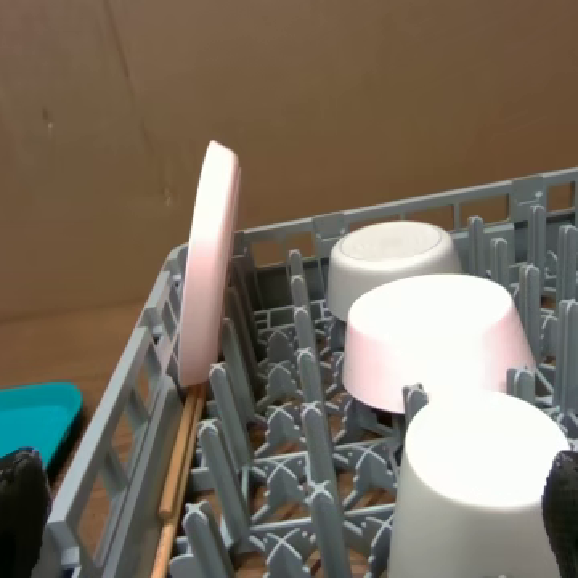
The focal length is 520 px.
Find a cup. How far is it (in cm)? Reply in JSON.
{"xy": [490, 480], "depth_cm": 17.3}
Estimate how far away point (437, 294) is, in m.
0.322
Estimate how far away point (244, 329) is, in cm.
41.5
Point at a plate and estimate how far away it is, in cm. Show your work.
Pixel: (212, 264)
Endpoints: (191, 385), (223, 146)
Size in the image = √((223 - 191)² + (385 - 146)²) = 241 px
Real size ≈ 15.7 cm
Depth = focal length × real size / size in the image = 520 × 15.7 / 241 = 33.9 cm
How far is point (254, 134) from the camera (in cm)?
56.9
